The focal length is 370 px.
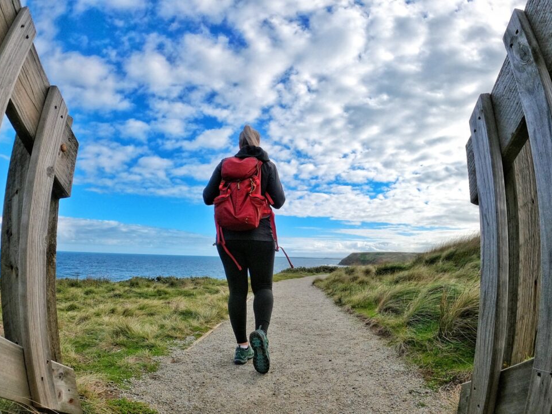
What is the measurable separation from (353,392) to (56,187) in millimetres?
2666

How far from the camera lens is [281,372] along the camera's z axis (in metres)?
3.54

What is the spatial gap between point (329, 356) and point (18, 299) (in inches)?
126

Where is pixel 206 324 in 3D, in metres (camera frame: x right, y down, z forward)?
(-1.11, 1.88, 5.89)

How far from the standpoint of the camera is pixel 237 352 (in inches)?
147

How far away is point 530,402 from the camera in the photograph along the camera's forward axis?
1.42 metres

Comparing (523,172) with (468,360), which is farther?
(468,360)

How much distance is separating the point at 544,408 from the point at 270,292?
2.45 metres

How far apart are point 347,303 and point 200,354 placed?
14.1ft

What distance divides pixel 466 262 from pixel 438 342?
22.7ft

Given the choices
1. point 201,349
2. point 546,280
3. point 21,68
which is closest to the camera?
point 546,280

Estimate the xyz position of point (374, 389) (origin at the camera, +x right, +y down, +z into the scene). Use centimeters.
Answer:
(81, 150, 302)

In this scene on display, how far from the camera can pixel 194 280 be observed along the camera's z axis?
55.0ft

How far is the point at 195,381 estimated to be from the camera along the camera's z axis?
3.24 m

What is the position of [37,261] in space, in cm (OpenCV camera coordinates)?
(-126, 29, 194)

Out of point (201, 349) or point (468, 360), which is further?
point (201, 349)

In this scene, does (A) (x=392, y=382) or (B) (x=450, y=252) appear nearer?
(A) (x=392, y=382)

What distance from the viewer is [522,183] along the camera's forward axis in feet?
6.05

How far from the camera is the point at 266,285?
140 inches

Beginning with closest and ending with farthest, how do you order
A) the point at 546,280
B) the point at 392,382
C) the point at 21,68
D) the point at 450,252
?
the point at 546,280
the point at 21,68
the point at 392,382
the point at 450,252

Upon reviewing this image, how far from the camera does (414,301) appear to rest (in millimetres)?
5076

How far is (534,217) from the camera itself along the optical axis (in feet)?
5.93

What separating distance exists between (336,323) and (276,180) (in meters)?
3.37
